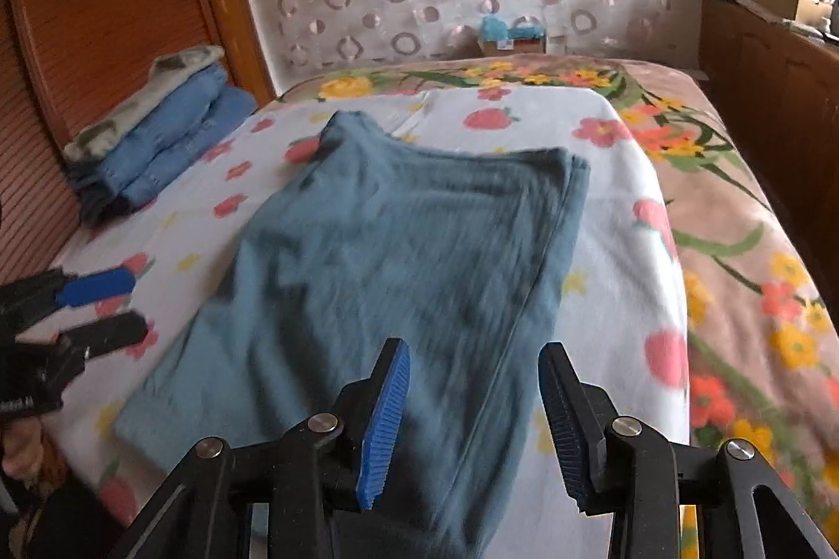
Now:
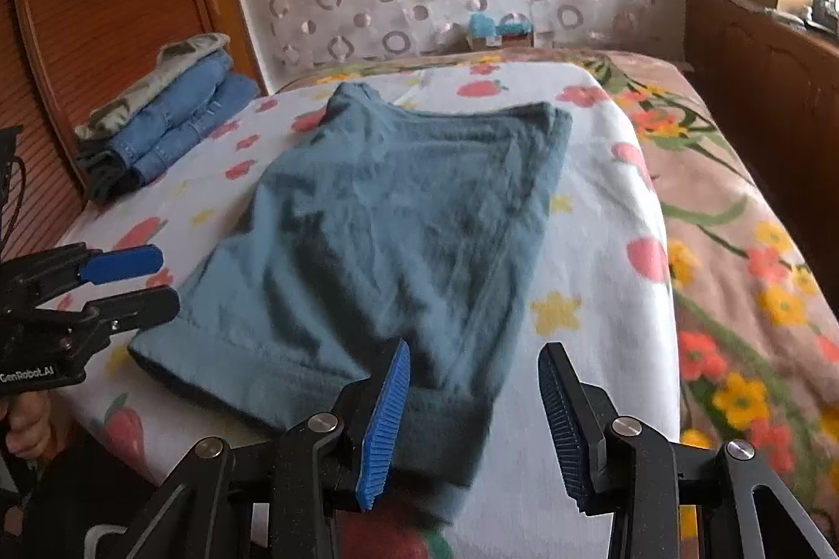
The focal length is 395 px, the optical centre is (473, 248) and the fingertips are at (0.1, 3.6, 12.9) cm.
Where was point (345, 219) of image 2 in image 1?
[332, 298]
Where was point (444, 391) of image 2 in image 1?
[435, 535]
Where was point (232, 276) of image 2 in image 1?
[214, 357]
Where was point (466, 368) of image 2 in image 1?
[459, 505]
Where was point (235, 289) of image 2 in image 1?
[218, 373]
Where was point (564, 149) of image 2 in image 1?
[580, 209]
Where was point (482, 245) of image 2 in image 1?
[483, 344]
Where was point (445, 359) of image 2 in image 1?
[437, 494]
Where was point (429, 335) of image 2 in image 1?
[420, 462]
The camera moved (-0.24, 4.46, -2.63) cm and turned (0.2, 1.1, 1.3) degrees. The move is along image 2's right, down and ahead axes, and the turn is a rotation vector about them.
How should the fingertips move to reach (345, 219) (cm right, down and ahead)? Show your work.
Same point in image 1: (332, 298)
Lens distortion: small
With the camera's turn undone = (332, 298) rotated by (-0.2, -1.1, -1.3) degrees = (325, 303)
Disparity in y = 303 − 219 = 84 px
Pixels from centre = 303 − 248 = 55 px
Depth = (focal length × move down − pixels from centre × move ahead) / disparity = (395 × 4.46 − 55 × (-2.63)) / 84 = (1761.7 − (-144.65)) / 84 = 1906.35 / 84 = 22.7 cm
Right of the camera ≈ -7.6 cm
Down from the camera ≈ -1.7 cm
Offset = (right, down, depth) − fingertips = (-7.6, -1.7, 22.7) − (0.1, 3.6, 12.9) = (-7.7, -5.3, 9.8) cm
Is that point where the fingertips would close? no
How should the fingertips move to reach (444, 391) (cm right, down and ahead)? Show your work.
Same point in image 1: (435, 535)
Lens distortion: too large to triangulate
Depth ≈ 12.7 cm
Right of the camera ≈ -1.0 cm
Down from the camera ≈ 4.8 cm
Offset = (right, down, depth) − fingertips = (-1.0, 4.8, 12.7) − (0.1, 3.6, 12.9) = (-1.1, 1.2, -0.2) cm
Is that point where the fingertips would close? maybe
